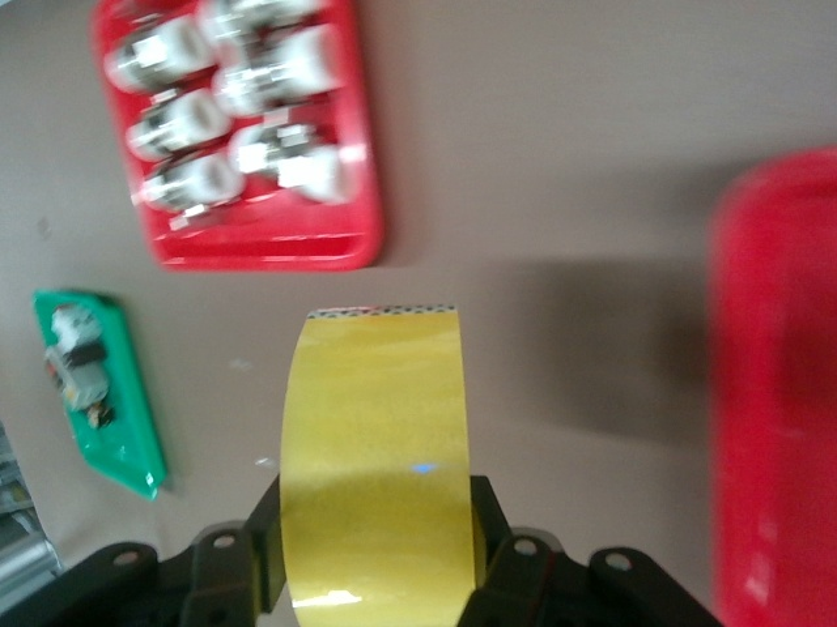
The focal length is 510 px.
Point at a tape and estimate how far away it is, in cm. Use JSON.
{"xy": [373, 477], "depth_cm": 13.5}
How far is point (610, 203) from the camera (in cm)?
30.2
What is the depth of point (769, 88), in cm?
24.4
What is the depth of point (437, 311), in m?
0.167
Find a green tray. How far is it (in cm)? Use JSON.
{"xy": [123, 450], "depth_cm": 83.8}
